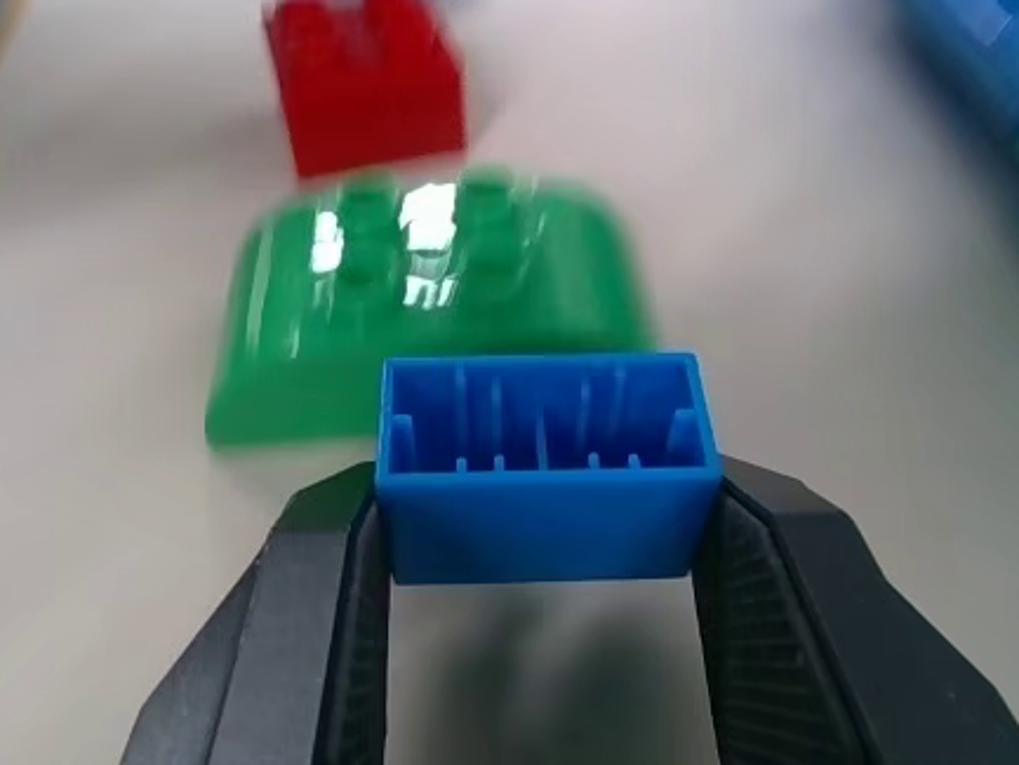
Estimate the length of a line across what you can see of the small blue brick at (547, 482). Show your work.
Real size ≈ 2.3 cm
Edge pixels: (545, 357), (550, 581)
Apparent size = √((550 - 545)² + (581 - 357)²) = 224 px
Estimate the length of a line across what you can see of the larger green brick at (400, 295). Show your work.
Real size ≈ 5.8 cm
Edge pixels: (220, 353), (619, 225)
Apparent size = √((619 - 220)² + (353 - 225)²) = 419 px
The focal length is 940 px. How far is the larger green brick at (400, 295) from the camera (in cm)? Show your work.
Depth = focal length × real size / apparent size = 940 × 5.8 / 419 = 13.0 cm
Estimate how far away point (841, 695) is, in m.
0.062
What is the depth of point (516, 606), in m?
0.108
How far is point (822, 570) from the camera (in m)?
0.071
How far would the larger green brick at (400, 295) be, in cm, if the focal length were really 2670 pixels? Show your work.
Depth = focal length × real size / apparent size = 2670 × 5.8 / 419 = 37.0 cm
